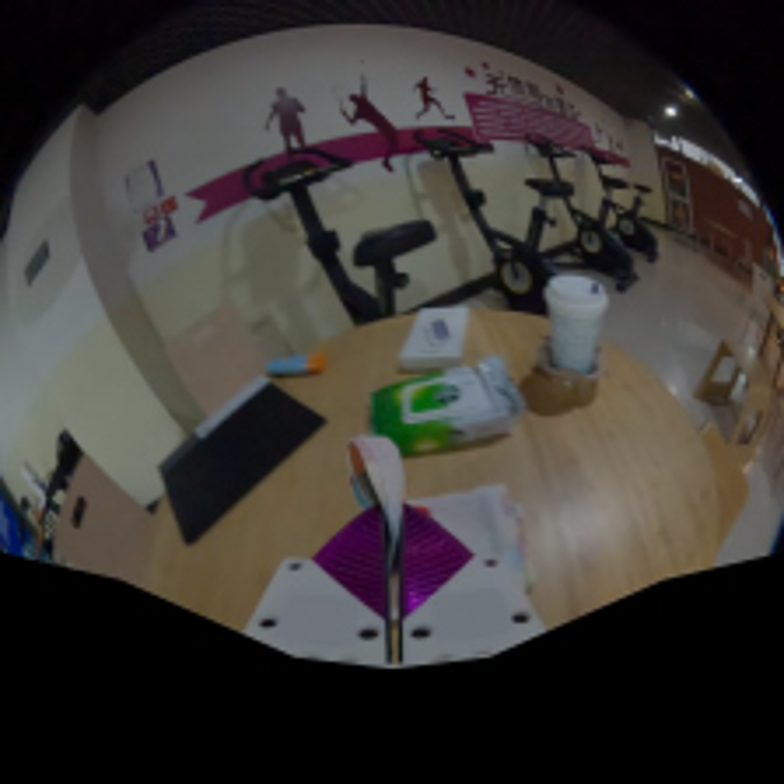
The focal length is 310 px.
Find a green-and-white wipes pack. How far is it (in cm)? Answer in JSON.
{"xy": [428, 411], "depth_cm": 41.1}
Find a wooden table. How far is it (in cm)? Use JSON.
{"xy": [596, 491], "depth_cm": 28.7}
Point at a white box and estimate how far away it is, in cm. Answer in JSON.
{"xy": [439, 337], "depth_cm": 57.0}
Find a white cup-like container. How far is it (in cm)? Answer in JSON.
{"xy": [575, 323], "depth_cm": 34.6}
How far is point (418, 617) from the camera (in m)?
0.071
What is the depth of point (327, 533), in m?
0.345
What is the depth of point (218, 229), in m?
1.412
